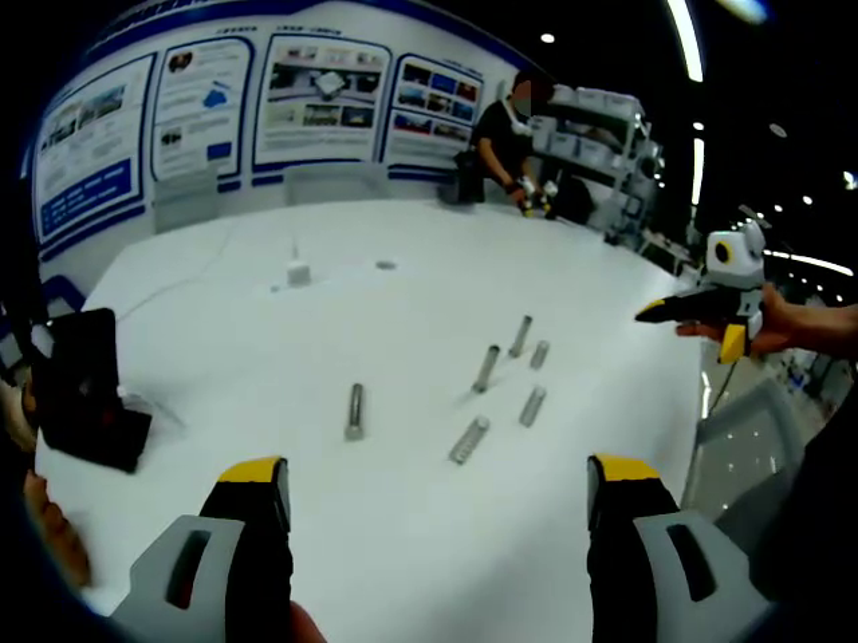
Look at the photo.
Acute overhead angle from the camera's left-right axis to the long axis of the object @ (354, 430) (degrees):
90 degrees
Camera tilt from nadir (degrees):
56 degrees
